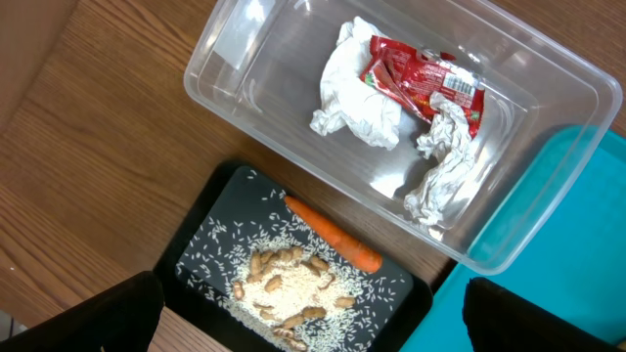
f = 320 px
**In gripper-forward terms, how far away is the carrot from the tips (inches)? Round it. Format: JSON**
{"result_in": 8}

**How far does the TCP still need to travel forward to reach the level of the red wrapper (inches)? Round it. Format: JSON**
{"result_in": 10}

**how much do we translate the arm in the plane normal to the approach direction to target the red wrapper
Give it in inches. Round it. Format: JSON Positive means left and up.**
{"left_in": -4, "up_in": 1}

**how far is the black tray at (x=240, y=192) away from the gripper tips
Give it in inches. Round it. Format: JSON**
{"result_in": 11}

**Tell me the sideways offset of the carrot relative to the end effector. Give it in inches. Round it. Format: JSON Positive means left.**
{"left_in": -2}

